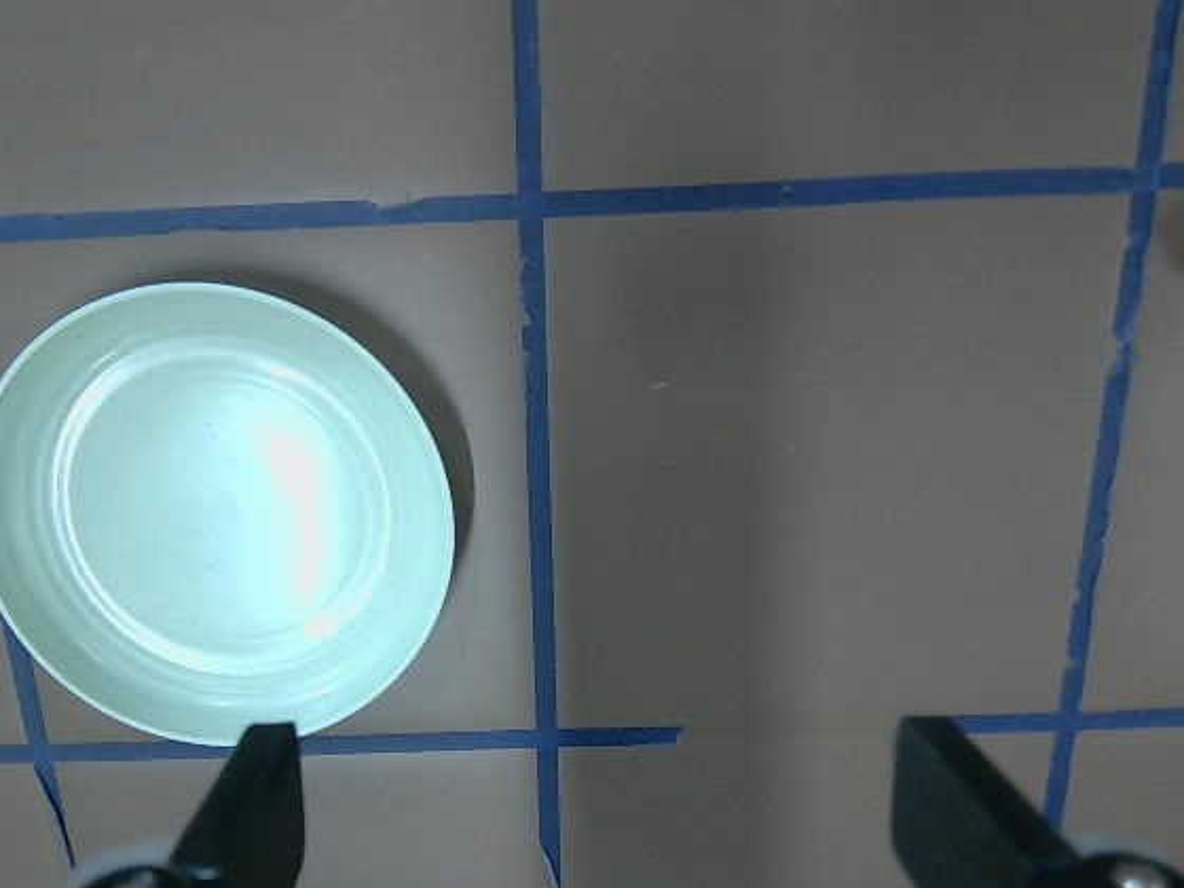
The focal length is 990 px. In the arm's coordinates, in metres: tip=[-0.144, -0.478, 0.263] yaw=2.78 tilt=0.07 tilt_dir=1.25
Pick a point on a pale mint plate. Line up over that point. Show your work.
Pale mint plate: at (208, 497)
Spot straight below the gripper: (562, 422)
Gap right in the image: about -0.150 m
Gap up in the image: about -0.029 m
Image right, in the arm's axes = (cos(yaw), sin(yaw)) = (cos(2.78), sin(2.78)) = (-0.935, 0.354)
Image up, in the arm's axes = (-sin(yaw), cos(yaw)) = (-0.354, -0.935)
Move = gap right * image right + gap up * image up = -0.150 * (-0.935, 0.354) + (-0.029) * (-0.354, -0.935) = (0.151, -0.026) m
Target = tip + move = (-0.144, -0.478) + (0.151, -0.026) = (0.007, -0.504) m
Length of the move = sqrt(0.151^2 + (-0.026)^2) = 0.153 m
Lined up before the move (within 0.02 m)? 0.153 >= 0.02, so no
